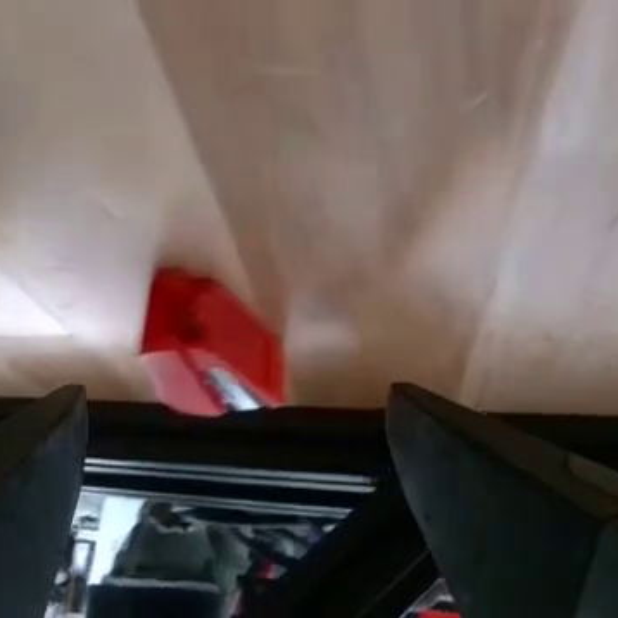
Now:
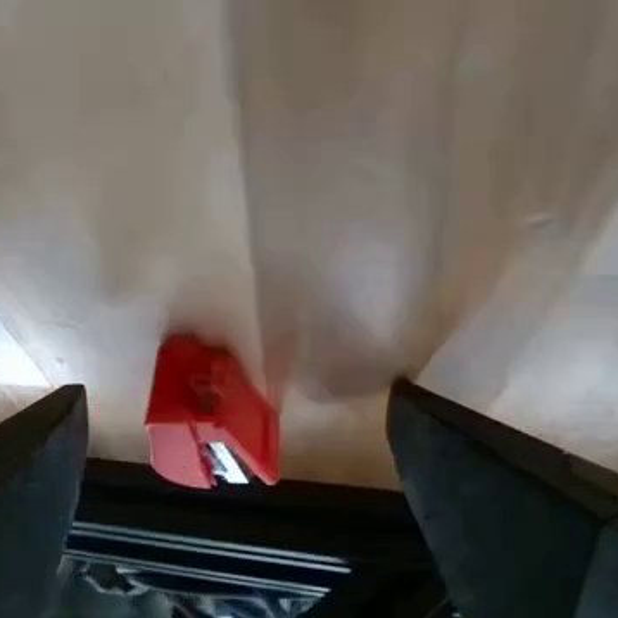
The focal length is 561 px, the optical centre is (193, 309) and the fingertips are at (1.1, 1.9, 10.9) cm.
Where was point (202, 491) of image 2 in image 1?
[214, 420]
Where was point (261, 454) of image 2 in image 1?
[263, 379]
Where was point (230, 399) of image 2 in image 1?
[221, 326]
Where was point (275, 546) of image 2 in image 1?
[301, 470]
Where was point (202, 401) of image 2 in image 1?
[196, 331]
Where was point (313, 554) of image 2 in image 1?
[339, 476]
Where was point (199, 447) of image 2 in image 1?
[199, 376]
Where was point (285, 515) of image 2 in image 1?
[306, 438]
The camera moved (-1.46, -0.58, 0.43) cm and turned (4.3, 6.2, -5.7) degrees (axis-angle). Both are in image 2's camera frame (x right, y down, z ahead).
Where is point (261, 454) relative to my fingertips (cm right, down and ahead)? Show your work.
In image 1: (263, 379)
Lens distortion: small
Without the rotation = (263, 379) rotated by (-4.3, -6.2, 5.7) degrees = (193, 425)
Disparity in x = 193 - 261 = -68 px
Pixels from centre = 193 - 193 = 0 px
Depth = (focal length · move right - pixels from centre · move ahead) / disparity = (561 · (-1.46) - 0 · 0.43) / (-68) = (-819.06 - 0) / (-68) = -819.06 / (-68) = 12.0 cm
Right of the camera = (x - centre x) · depth / focal length = (261 - 193) · 12.0 / 561 = 1.5 cm
Down from the camera = (y - centre y) · depth / focal length = (454 - 309) · 12.0 / 561 = 3.1 cm
From the fingertips = (right, down, depth) - fingertips = (1.5, 3.1, 12.0) - (1.1, 1.9, 10.9) = (0.4, 1.2, 1.1) cm
Is that point where the fingertips would close? maybe
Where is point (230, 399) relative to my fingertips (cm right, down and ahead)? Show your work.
In image 1: (221, 326)
Lens distortion: small
Without the rotation = (221, 326) rotated by (-4.3, -6.2, 5.7) degrees = (156, 368)
Disparity in x = 156 - 230 = -74 px
Pixels from centre = 156 - 193 = -37 px
Depth = (focal length · move right - pixels from centre · move ahead) / disparity = (561 · (-1.46) - (-37) · 0.43) / (-74) = (-819.06 - (-15.91)) / (-74) = -803.15 / (-74) = 10.9 cm
Right of the camera = (x - centre x) · depth / focal length = (230 - 193) · 10.9 / 561 = 0.7 cm
Down from the camera = (y - centre y) · depth / focal length = (399 - 309) · 10.9 / 561 = 1.7 cm
From the fingertips = (right, down, depth) - fingertips = (0.7, 1.7, 10.9) - (1.1, 1.9, 10.9) = (-0.4, -0.2, 0.0) cm
Is that point where the fingertips would close? yes
